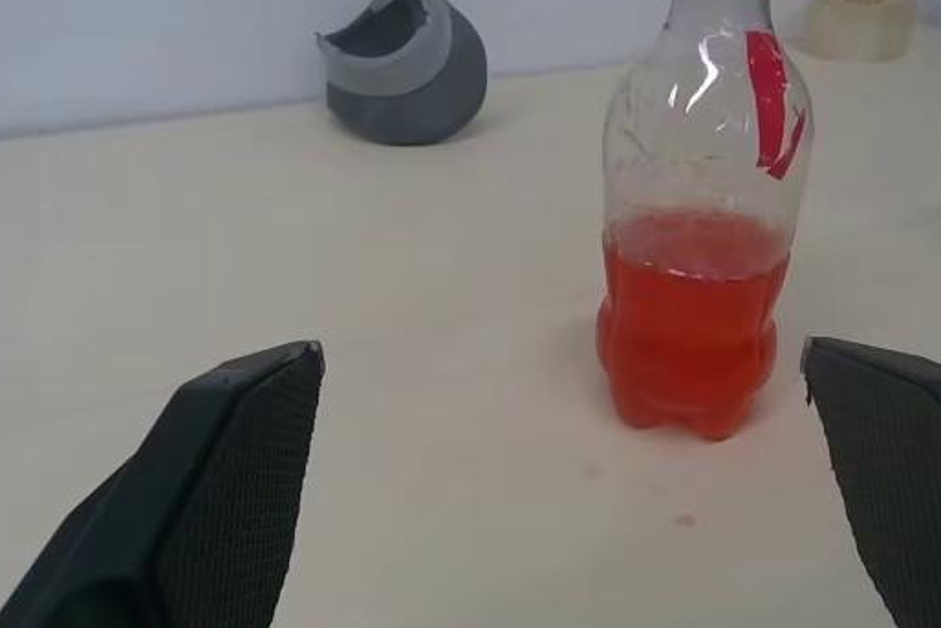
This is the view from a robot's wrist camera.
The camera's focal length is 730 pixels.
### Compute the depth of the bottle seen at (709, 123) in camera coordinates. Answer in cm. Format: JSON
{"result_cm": 20.3}

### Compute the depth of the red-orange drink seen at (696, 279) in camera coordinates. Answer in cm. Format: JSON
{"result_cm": 22.5}

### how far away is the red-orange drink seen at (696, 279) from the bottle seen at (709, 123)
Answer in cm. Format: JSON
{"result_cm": 4.9}

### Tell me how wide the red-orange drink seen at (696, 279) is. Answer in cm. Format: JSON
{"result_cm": 6.2}

